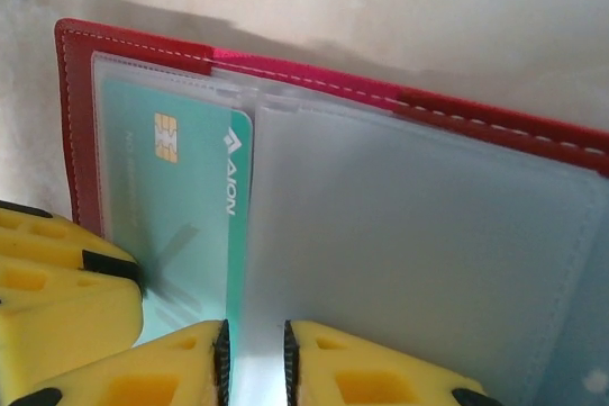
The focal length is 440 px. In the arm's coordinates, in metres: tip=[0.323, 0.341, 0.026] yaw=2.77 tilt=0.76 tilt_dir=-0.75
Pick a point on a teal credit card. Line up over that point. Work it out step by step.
Teal credit card: pixel (176, 153)
Going straight down, the gripper lands at: (283, 325)
Error right in the picture ≈ -0.031 m
Error up in the picture ≈ 0.037 m
Picture right, in the arm's axes = (cos(yaw), sin(yaw)) = (cos(2.77), sin(2.77)) = (-0.932, 0.363)
Picture up, in the arm's axes = (-sin(yaw), cos(yaw)) = (-0.363, -0.932)
Move = error right * picture right + error up * picture up = -0.031 * (-0.932, 0.363) + 0.037 * (-0.363, -0.932) = (0.015, -0.046) m
Goal = tip + move = (0.323, 0.341) + (0.015, -0.046) = (0.338, 0.295) m
Length of the move = sqrt(0.015^2 + (-0.046)^2) = 0.048 m
Lined up already (within 0.02 m)? 0.048 >= 0.02, so no
